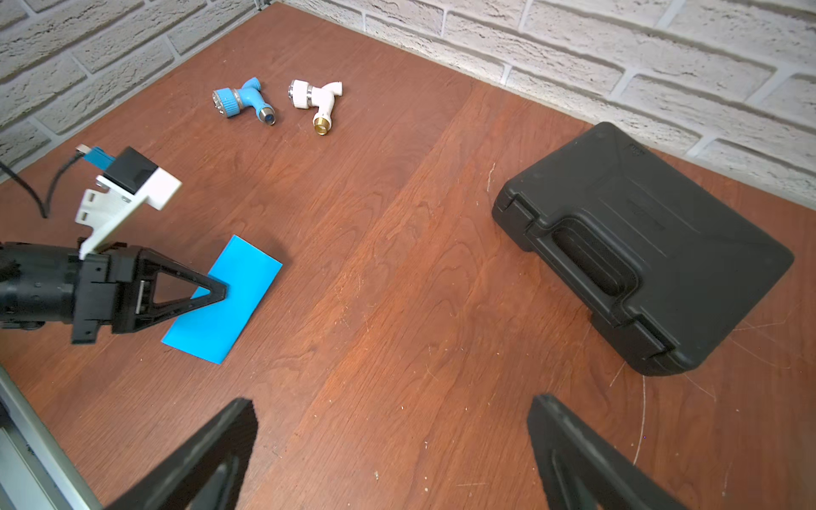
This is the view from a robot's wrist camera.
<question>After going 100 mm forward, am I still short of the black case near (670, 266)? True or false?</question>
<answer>True</answer>
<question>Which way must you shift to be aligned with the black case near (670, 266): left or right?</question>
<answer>Right</answer>
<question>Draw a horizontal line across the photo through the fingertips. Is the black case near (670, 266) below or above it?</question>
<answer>Above</answer>
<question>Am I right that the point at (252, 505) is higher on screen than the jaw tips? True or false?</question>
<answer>False</answer>
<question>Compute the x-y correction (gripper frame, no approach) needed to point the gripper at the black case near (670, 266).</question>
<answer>Right by 276 mm / down by 54 mm</answer>
